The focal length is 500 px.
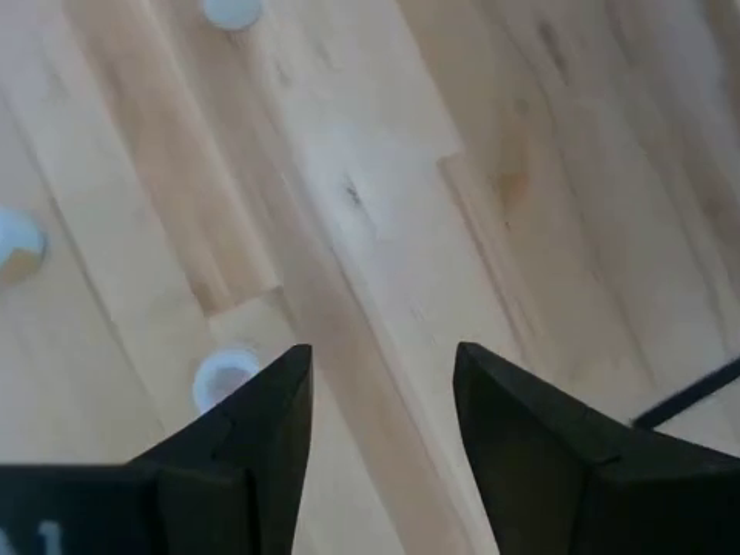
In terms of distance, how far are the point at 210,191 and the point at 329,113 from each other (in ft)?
0.26

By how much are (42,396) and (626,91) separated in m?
0.38

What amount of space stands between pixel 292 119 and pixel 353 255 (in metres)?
0.08

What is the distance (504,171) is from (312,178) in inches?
4.53

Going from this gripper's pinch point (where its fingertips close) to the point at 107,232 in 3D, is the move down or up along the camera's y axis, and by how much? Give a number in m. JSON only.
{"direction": "up", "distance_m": 0.044}

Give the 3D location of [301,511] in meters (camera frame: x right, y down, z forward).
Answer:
(-0.037, 0.127, 0.268)

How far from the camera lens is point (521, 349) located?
11.81 inches

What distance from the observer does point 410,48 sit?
298mm

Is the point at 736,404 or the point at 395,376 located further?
the point at 736,404

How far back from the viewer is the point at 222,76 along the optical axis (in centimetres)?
27.3

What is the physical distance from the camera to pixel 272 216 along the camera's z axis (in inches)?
10.81

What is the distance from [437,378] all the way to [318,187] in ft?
0.42

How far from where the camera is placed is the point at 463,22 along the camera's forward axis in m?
0.31

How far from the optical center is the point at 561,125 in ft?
1.03

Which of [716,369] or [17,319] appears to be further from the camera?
[716,369]

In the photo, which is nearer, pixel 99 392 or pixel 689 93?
pixel 99 392

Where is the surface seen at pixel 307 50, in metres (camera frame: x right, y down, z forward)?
(-0.036, -0.129, 0.284)

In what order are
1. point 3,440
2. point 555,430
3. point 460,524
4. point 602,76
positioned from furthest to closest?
1. point 602,76
2. point 460,524
3. point 3,440
4. point 555,430

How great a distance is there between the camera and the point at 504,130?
307 mm

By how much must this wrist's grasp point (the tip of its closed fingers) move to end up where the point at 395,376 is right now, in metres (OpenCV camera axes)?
(0.011, 0.036, 0.174)

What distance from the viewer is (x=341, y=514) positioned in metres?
0.27

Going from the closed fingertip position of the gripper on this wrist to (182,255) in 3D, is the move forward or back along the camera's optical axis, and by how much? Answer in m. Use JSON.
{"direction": "forward", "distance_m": 0.154}

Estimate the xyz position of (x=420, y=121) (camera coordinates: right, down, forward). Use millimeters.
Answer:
(29, -91, 296)

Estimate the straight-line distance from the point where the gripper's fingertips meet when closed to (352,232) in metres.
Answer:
0.18

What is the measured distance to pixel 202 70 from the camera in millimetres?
271

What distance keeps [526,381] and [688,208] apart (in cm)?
30.4

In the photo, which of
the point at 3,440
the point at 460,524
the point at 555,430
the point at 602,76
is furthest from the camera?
the point at 602,76
